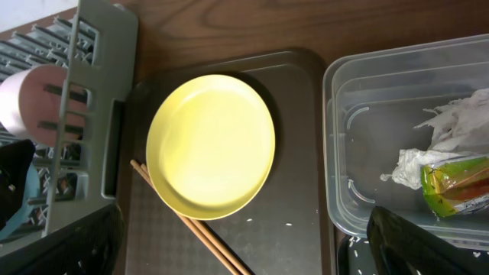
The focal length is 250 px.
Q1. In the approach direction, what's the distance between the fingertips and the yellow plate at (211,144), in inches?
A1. Approx. 8.9 in.

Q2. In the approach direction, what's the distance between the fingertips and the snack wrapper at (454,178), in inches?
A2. Approx. 4.2 in.

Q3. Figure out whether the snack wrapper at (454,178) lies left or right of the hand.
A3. Easy: right.

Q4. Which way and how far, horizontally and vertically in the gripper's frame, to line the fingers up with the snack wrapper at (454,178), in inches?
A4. Go 7.1 in to the right and 1.9 in down.

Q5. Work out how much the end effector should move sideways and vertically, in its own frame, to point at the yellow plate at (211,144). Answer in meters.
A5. The sideways and vertical offset from the gripper's axis to the yellow plate at (211,144) is 0.043 m to the left and 0.077 m down.

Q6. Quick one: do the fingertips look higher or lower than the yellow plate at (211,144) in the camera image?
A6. In the camera image, the fingertips appear lower than the yellow plate at (211,144).

